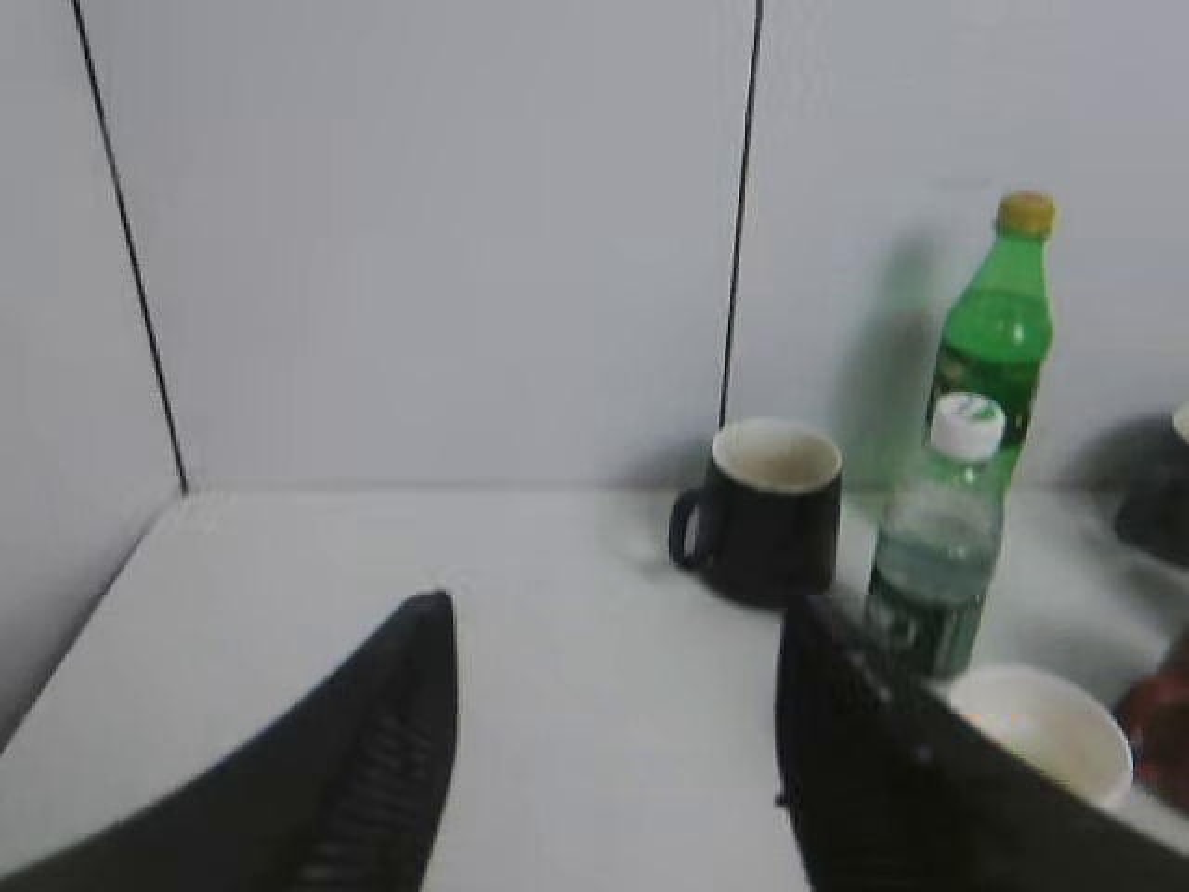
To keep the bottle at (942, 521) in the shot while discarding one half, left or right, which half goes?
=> Left
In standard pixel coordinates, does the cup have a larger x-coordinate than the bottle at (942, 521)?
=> No
